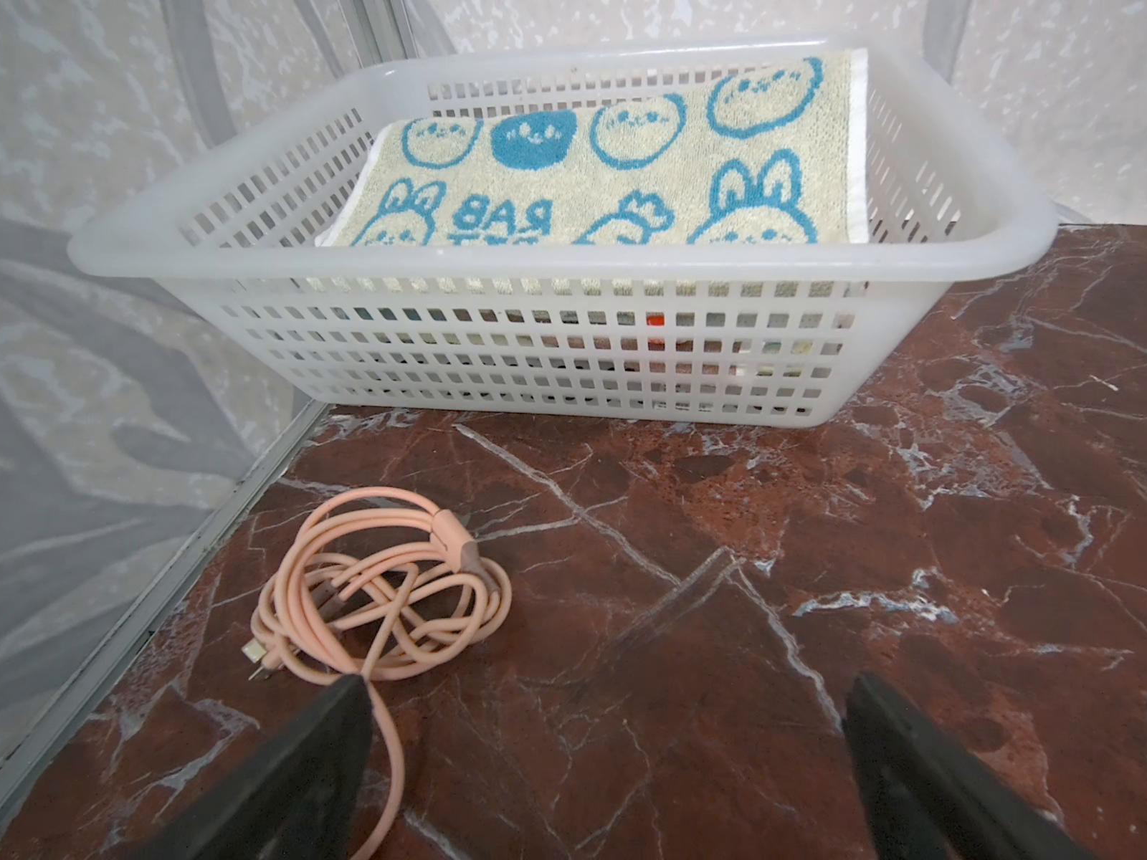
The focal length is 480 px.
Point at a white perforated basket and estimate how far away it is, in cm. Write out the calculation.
Location: (694, 332)
Opposite edges: (81, 268), (1055, 218)
Apparent size = √((1055 - 81)² + (268 - 218)²) = 975 px
True size ≈ 31.9 cm
Distance = focal length · true size / apparent size = 480 · 31.9 / 975 = 15.7 cm
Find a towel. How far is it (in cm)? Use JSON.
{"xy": [733, 159], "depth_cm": 21.3}
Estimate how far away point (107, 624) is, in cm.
24.9
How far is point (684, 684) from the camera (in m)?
0.166
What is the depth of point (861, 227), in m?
0.183
